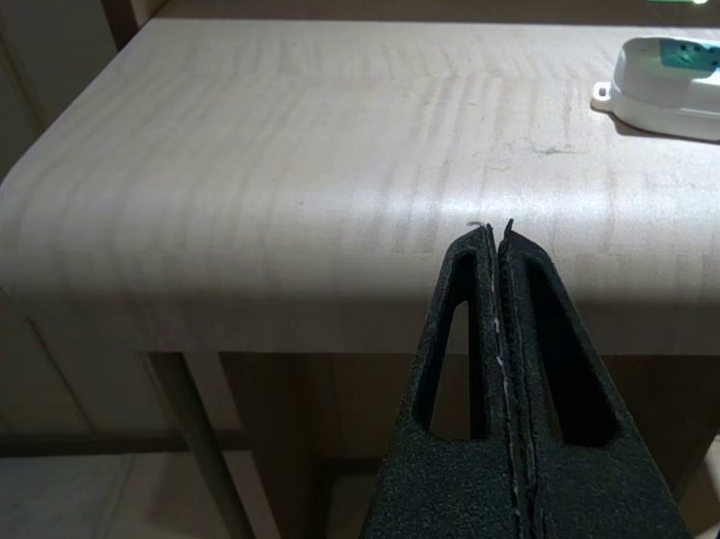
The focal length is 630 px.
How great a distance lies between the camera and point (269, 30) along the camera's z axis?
39.1cm

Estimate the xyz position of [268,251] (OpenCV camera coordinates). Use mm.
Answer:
(-35, -7, 258)

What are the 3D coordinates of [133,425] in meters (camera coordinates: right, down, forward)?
(-0.370, 0.261, 1.097)

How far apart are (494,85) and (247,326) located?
0.175 m

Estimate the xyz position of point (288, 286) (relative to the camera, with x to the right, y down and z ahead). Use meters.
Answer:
(-0.027, 0.007, 0.261)

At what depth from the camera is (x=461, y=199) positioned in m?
0.252

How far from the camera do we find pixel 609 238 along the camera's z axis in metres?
0.237

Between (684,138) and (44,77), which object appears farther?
(44,77)

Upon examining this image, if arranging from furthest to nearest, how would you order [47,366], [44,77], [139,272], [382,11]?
[47,366], [44,77], [382,11], [139,272]

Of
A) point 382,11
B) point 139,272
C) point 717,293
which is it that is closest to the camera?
point 717,293

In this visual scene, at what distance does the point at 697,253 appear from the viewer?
23.3cm

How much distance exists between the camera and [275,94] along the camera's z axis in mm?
325

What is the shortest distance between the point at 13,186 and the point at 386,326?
0.538 feet

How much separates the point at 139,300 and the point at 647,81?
0.239m

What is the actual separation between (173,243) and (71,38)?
459 mm

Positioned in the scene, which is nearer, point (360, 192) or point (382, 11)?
point (360, 192)

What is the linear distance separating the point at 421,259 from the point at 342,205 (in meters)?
0.039

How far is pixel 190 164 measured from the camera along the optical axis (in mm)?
282

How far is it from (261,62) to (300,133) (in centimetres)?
8.5

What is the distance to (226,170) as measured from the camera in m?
0.276

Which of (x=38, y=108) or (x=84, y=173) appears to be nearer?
(x=84, y=173)

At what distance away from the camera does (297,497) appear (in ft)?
2.774

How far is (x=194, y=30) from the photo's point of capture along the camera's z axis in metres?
0.394
